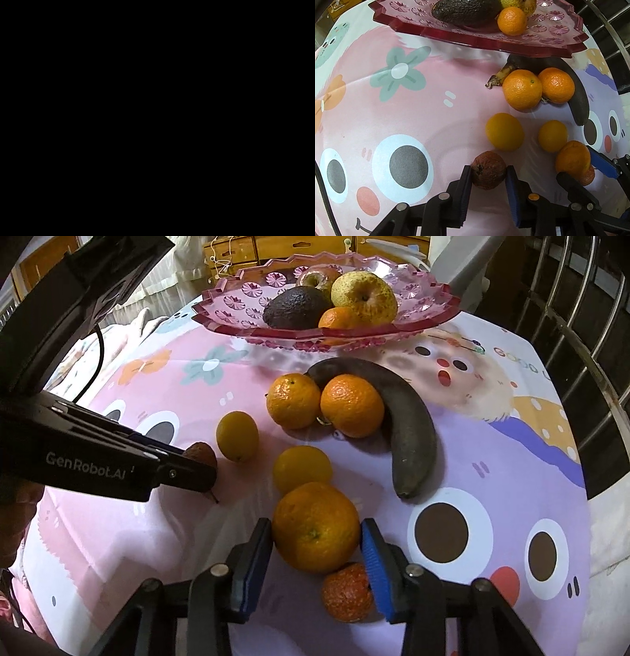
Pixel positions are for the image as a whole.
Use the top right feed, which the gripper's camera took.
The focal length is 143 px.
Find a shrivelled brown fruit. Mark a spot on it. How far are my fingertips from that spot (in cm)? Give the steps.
Where the fingertips would meet: at (485, 171), depth ≈ 13.1 cm
Shrivelled brown fruit: at (488, 174), depth ≈ 11.0 cm
Ahead = object depth - fingertip depth = 11.0 - 13.1 = -2.1 cm
Right of the fingertips ≈ 0.2 cm
Down from the fingertips ≈ -0.3 cm
Total distance = √(ahead² + right² + down²) = √((-2.1)² + 0.2² + (-0.3)²) = 2.1 cm
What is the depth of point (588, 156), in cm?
12.2
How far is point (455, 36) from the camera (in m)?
0.070
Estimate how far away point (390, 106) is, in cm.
12.0
